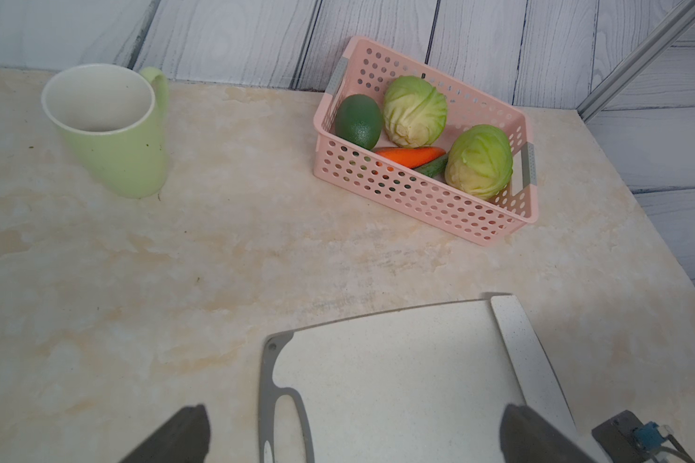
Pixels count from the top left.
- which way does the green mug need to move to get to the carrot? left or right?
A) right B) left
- A)
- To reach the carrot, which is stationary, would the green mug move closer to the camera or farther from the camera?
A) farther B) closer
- A)
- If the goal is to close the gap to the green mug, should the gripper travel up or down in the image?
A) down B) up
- B)
